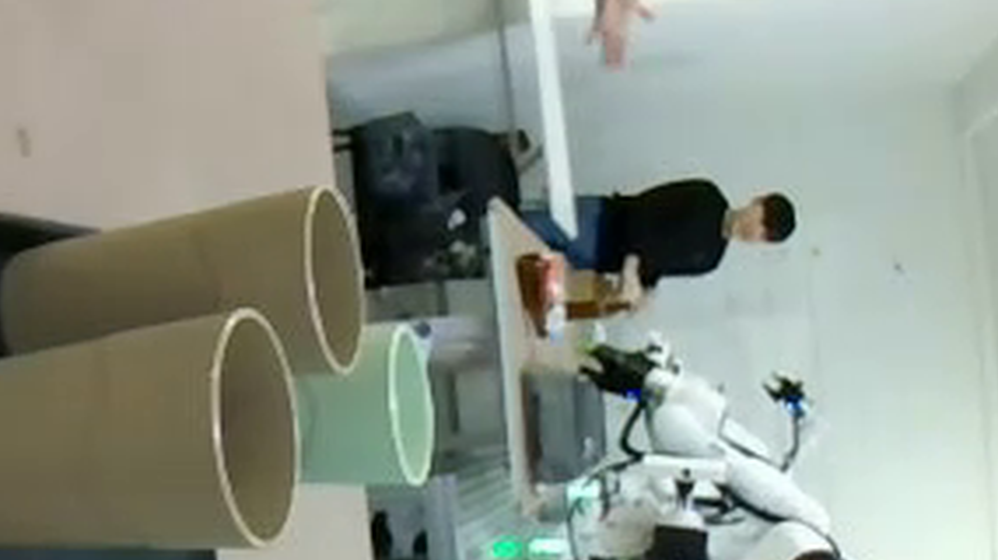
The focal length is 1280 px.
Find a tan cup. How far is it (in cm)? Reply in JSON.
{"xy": [138, 439], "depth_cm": 42.6}
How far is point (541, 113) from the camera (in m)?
3.715
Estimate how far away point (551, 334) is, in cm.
263.4
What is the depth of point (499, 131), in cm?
421.6
